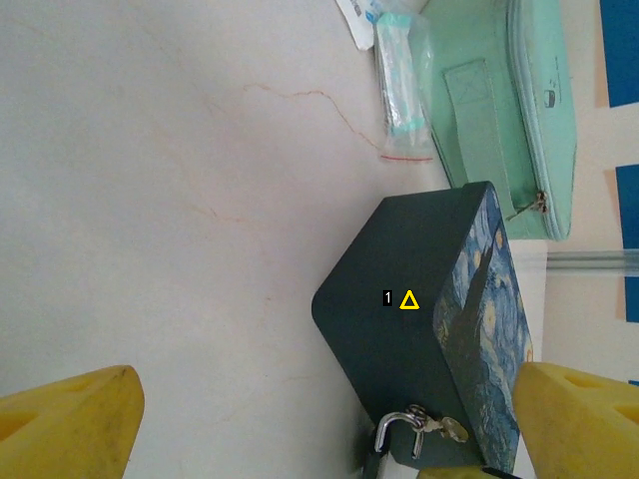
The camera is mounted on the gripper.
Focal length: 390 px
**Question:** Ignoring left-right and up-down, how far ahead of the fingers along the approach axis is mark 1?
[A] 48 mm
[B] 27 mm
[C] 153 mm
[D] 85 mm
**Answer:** D

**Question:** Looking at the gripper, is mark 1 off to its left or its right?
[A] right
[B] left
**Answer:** A

